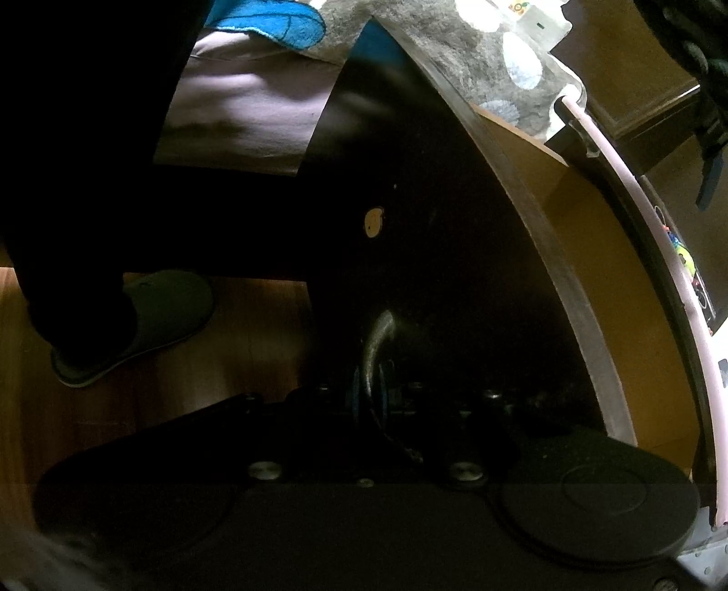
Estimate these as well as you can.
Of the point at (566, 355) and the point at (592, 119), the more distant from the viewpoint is the point at (592, 119).
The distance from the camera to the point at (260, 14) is 20.7 cm.
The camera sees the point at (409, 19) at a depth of 24.1 cm.
